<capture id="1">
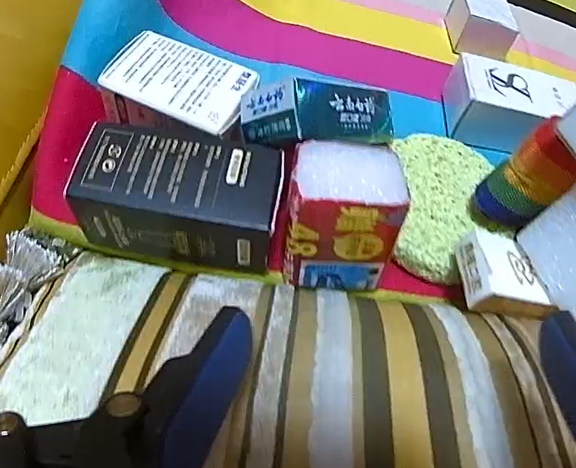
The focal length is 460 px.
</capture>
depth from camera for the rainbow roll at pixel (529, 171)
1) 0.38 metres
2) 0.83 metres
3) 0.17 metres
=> 3)
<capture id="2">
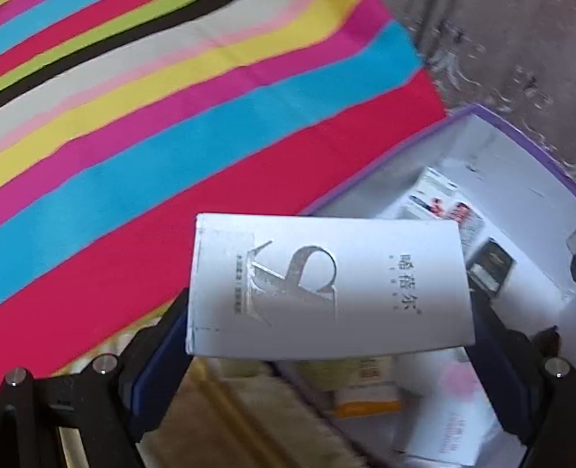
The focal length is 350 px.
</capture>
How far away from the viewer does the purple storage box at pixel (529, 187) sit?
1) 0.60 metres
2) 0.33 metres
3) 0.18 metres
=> 2)
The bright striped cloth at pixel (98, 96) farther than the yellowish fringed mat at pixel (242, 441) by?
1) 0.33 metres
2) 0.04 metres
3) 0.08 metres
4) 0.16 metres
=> 4)
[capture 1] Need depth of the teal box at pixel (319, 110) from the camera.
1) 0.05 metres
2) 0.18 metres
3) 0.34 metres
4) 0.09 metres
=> 2)
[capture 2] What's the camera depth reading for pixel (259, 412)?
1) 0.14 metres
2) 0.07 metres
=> 1)
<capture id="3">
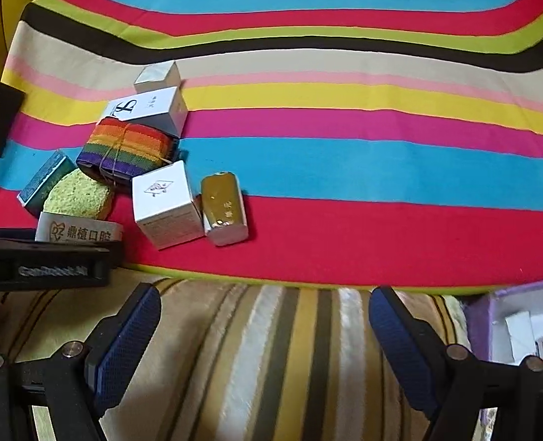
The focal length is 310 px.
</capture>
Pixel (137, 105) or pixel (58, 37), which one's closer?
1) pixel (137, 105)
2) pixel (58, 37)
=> 1)
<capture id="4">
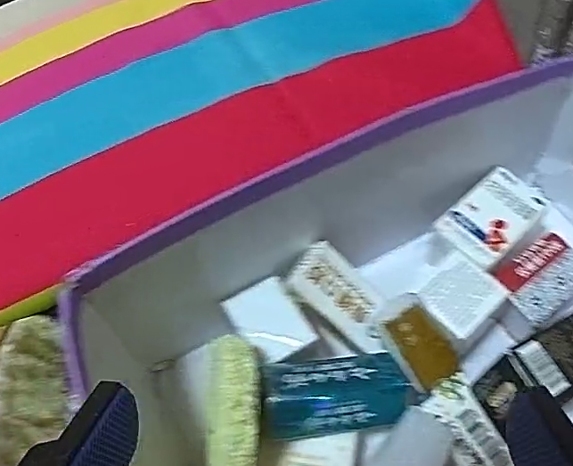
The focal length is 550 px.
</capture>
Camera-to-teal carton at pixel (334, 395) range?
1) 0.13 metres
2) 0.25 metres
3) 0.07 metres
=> 2)
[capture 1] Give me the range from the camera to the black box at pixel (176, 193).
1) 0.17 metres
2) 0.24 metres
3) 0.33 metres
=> 1)
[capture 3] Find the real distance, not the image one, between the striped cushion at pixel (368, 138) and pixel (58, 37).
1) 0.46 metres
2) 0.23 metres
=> 1)
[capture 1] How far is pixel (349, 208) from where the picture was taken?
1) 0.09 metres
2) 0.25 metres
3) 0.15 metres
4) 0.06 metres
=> 3)
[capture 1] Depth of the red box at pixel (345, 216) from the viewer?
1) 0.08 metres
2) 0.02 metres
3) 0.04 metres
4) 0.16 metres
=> 4)
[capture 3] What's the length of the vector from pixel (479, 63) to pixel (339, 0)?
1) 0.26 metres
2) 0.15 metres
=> 1)
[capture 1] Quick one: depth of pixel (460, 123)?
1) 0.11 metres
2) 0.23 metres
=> 2)
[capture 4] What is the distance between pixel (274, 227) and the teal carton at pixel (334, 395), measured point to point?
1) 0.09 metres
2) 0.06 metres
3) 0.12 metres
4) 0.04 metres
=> 1)
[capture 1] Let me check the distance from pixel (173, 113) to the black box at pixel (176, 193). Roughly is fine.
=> 0.04 metres
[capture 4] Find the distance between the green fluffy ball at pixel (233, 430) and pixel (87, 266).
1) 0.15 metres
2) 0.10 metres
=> 2)
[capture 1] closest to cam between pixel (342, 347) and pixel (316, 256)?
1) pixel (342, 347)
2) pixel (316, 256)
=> 1)
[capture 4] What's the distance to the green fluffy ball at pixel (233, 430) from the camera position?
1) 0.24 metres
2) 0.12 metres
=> 1)
